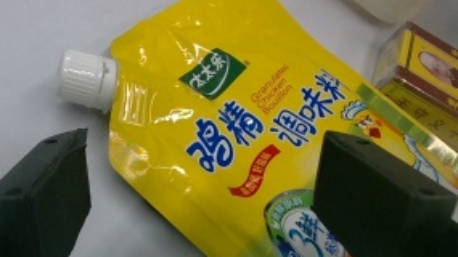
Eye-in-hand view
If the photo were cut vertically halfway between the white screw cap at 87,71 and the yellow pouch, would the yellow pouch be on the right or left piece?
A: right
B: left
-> A
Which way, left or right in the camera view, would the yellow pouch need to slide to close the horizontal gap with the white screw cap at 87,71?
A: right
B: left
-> B
